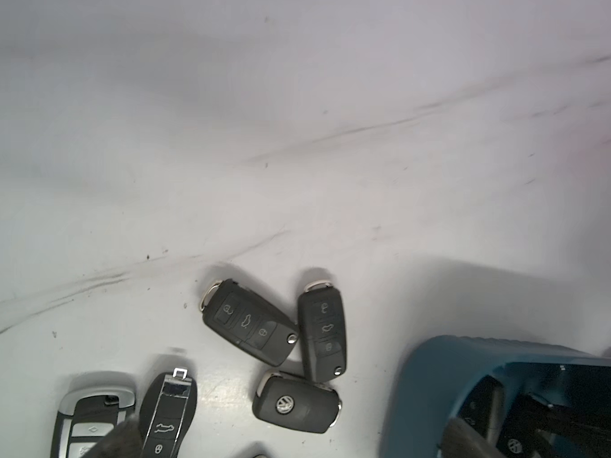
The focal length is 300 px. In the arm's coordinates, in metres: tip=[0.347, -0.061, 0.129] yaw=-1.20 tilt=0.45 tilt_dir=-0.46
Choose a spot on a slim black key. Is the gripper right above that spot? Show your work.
Slim black key: pixel (240, 314)
Spot straight below the gripper: (224, 317)
Error right in the picture ~ 0.010 m
Error up in the picture ~ 0.000 m
Picture right, in the arm's axes = (cos(yaw), sin(yaw)) = (cos(-1.20), sin(-1.20)) = (0.362, -0.932)
Picture up, in the arm's axes = (-sin(yaw), cos(yaw)) = (0.932, 0.362)
Move = error right * picture right + error up * picture up = 0.010 * (0.362, -0.932) + 0.000 * (0.932, 0.362) = (0.004, -0.009) m
Goal = tip + move = (0.347, -0.061) + (0.004, -0.009) = (0.351, -0.070) m
Distance to move = sqrt(0.004**2 + (-0.009)**2) = 0.010 m
Lined up (within 0.02 m)? 0.010 < 0.02, so yes
